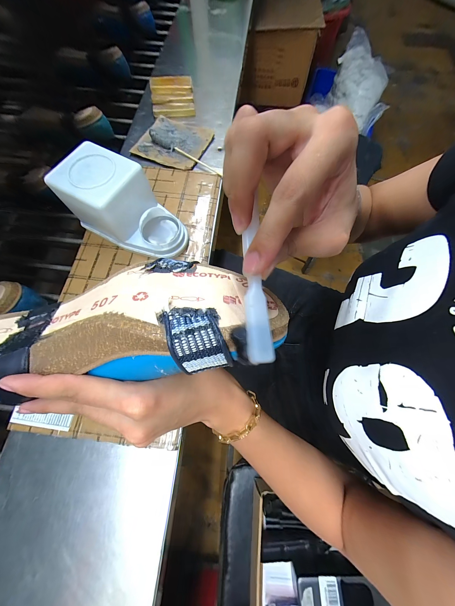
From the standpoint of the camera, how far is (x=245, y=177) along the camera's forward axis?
10.3 cm

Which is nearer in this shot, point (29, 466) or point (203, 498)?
point (29, 466)

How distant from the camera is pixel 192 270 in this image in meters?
0.17

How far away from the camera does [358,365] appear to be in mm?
178

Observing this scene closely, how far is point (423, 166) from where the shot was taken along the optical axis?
247 millimetres

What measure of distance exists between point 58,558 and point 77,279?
0.37 metres

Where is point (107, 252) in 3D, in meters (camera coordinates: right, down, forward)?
(-0.215, -0.092, 0.373)

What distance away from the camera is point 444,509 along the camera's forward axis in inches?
4.48

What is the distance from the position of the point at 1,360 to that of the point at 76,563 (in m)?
0.29

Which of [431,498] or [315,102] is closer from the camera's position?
[431,498]

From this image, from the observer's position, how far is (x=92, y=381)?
137 mm

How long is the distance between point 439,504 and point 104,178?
1.476 ft

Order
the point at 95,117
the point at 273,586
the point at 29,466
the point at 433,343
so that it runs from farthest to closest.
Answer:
the point at 95,117, the point at 273,586, the point at 29,466, the point at 433,343

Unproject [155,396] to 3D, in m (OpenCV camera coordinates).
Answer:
(-0.049, 0.064, 0.141)

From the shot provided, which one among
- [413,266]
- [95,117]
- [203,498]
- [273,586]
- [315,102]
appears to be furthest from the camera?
[315,102]

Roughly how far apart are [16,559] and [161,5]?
4.866 feet

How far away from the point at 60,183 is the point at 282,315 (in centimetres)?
35.1

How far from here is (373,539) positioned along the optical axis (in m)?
0.16

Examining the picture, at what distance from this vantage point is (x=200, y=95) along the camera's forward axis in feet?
1.69

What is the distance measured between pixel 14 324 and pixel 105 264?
0.22 metres

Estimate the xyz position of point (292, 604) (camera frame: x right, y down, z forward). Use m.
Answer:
(0.118, 0.543, 0.374)

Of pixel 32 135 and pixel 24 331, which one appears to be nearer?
pixel 24 331

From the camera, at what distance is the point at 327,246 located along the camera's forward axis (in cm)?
13.2
